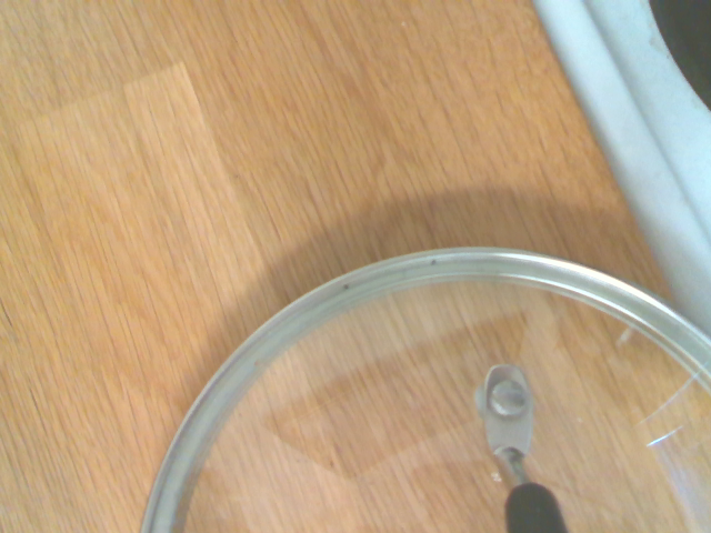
Can the camera see the lid right now? Format: JSON
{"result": true}
What's the z-distance of the spot at pixel (627,46) from the camera (m)? Format: JSON
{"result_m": 0.204}
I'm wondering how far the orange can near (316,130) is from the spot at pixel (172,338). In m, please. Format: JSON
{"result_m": null}
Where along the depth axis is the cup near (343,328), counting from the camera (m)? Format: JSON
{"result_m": null}
